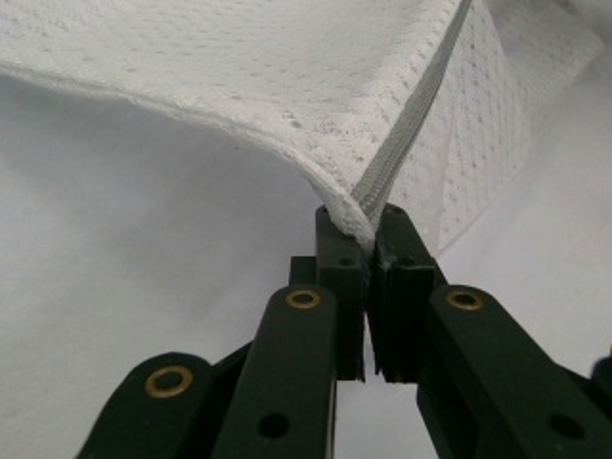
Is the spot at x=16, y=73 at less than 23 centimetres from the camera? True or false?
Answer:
true
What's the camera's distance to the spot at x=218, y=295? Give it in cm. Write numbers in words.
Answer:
twelve centimetres
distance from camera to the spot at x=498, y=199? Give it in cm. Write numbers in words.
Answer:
eighteen centimetres
